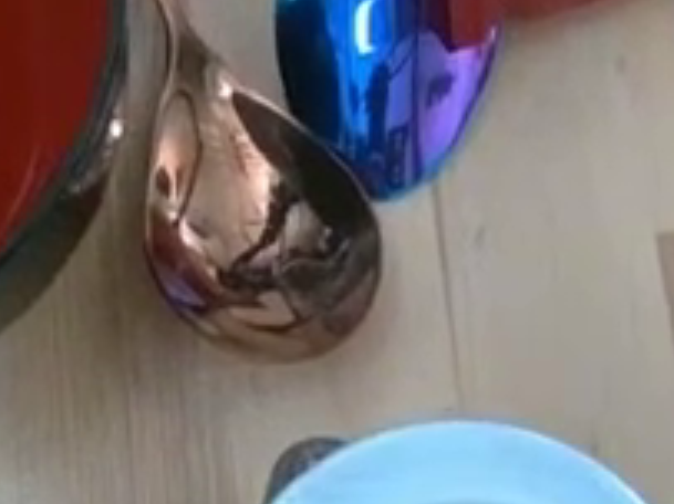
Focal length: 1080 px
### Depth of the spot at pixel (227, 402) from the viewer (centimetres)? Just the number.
20.1

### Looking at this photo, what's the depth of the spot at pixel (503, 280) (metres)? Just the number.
0.212

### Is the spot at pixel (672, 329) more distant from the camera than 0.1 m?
Yes

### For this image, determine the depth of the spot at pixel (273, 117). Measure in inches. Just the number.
8.1

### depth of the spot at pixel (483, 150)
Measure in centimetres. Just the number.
22.0

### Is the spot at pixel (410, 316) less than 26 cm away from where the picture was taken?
Yes

